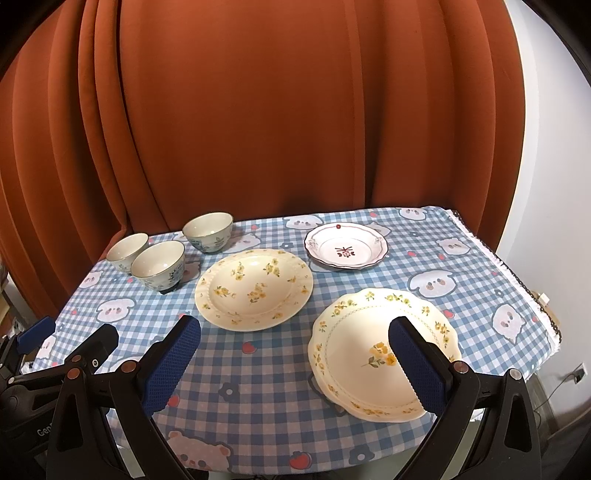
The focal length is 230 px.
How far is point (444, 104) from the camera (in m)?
0.45
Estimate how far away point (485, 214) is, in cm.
54.7
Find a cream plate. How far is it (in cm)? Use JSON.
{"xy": [251, 290], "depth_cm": 40.3}
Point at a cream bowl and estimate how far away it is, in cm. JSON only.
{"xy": [122, 252], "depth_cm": 47.1}
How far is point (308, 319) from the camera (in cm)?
35.0
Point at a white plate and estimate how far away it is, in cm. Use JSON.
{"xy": [341, 245], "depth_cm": 50.3}
